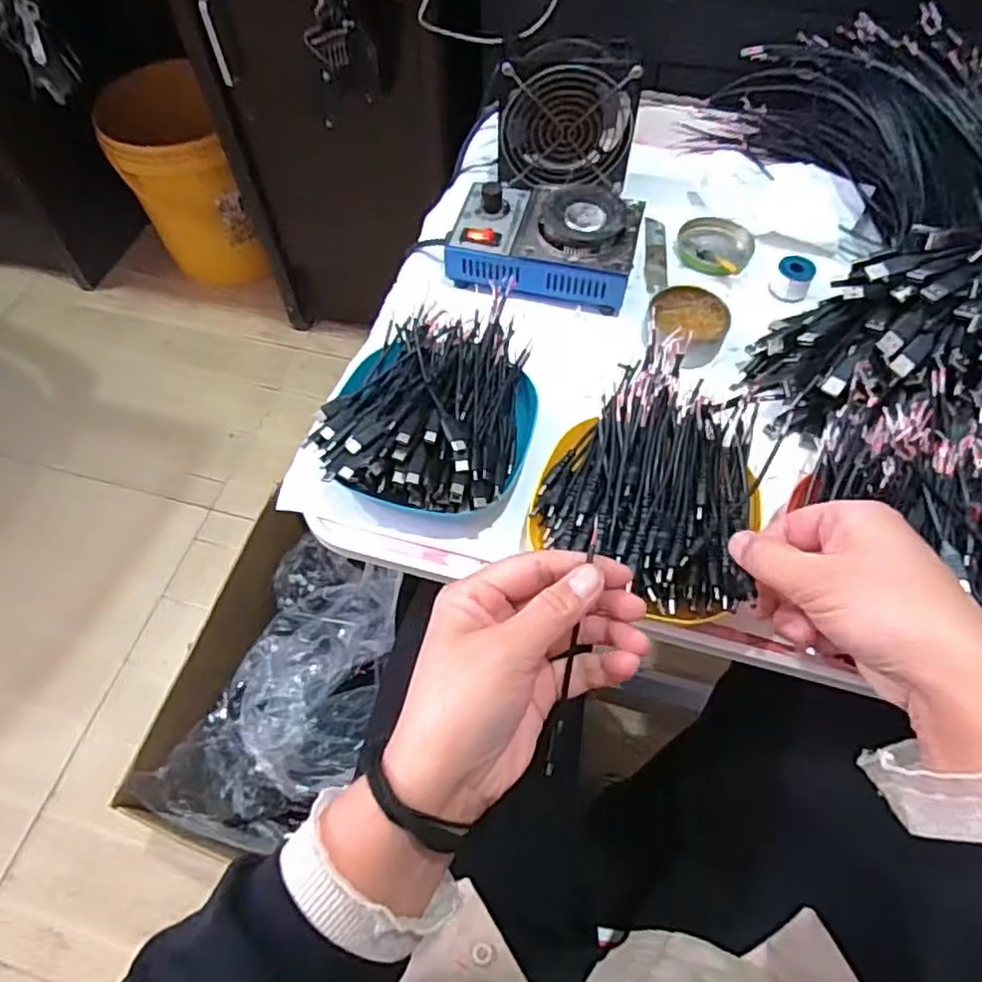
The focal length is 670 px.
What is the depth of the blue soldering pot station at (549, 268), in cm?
56.1
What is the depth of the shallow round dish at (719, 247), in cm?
59.4
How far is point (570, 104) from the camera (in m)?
0.571
